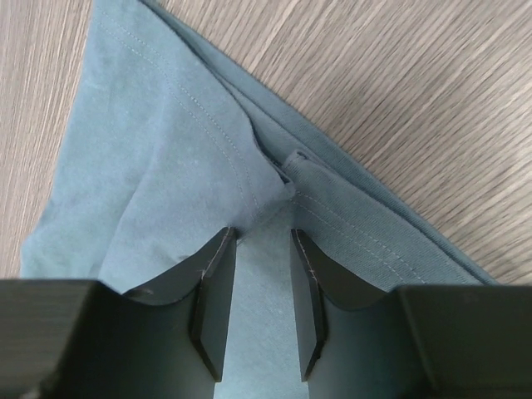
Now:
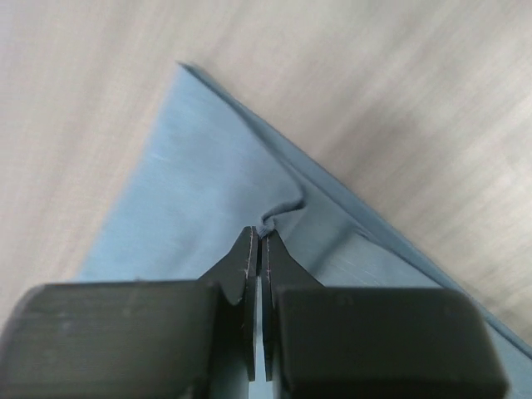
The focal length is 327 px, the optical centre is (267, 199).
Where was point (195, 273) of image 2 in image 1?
[145, 211]
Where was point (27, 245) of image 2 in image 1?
out of view
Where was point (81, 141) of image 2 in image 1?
[19, 77]
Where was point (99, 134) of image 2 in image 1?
[35, 67]
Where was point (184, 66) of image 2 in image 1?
out of view
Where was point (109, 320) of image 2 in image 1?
on the gripper
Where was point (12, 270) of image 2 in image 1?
out of view
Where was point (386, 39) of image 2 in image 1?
out of view
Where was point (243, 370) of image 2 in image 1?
on the gripper
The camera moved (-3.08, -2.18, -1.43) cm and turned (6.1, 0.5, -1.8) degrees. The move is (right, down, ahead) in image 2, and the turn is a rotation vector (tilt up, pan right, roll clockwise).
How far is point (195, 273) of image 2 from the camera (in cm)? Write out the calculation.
Match in image 1: (145, 211)
Lens distortion: small
Corrected for the turn = (145, 211) rotated by (-6.1, -0.5, 1.8) degrees = (140, 242)
Parallax in x = 140 - 195 = -55 px
Pixels from centre = 140 - 267 = -127 px
Depth = (focal length * move right - pixels from centre * move ahead) / parallax = (327 * (-3.08) - (-127) * (-1.43)) / (-55) = (-1007.16 - 181.61) / (-55) = -1188.77 / (-55) = 21.6 cm
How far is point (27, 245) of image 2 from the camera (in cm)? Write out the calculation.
Match in image 1: out of view, so can't triangulate
Depth ≈ 30.9 cm
